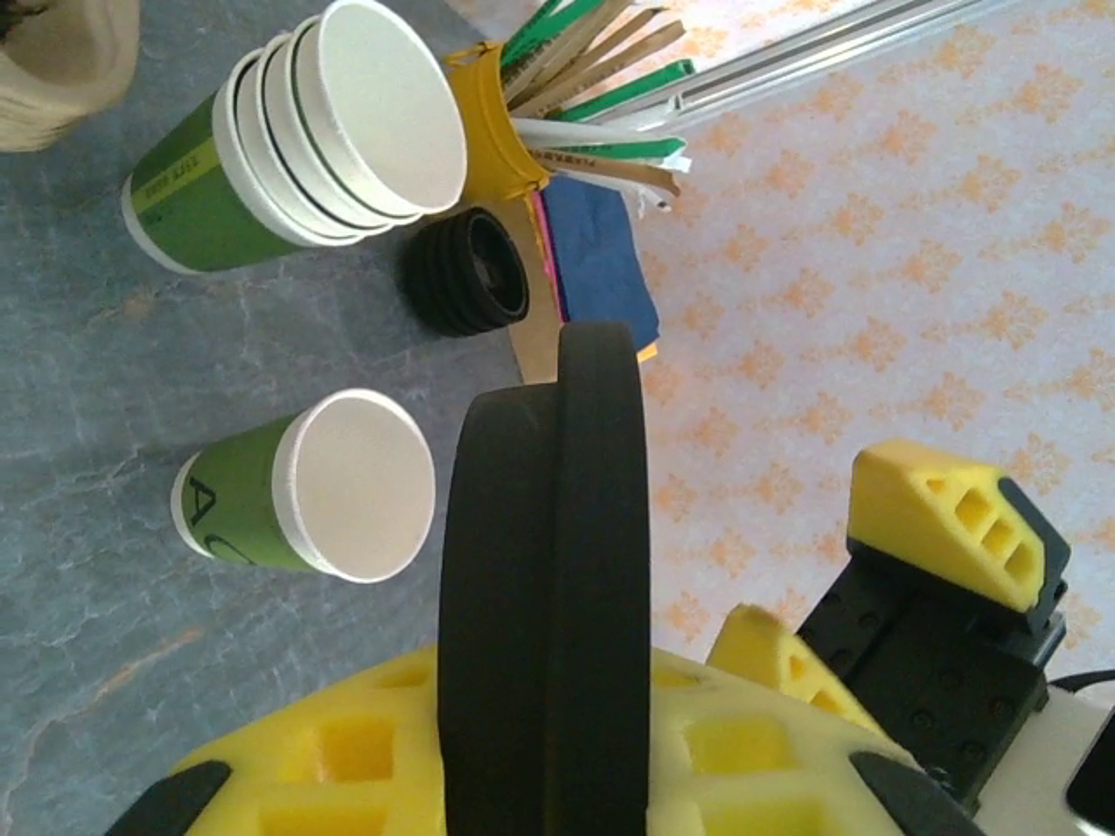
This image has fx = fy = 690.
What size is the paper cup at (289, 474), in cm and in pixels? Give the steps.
Actual span ~ 12.3 cm
Opposite edges: (190, 458), (434, 498)
Apparent span = sqrt((434 - 190)**2 + (498 - 458)**2) = 247 px
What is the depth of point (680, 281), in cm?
84.6
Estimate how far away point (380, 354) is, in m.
0.485
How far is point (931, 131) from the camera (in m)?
0.710
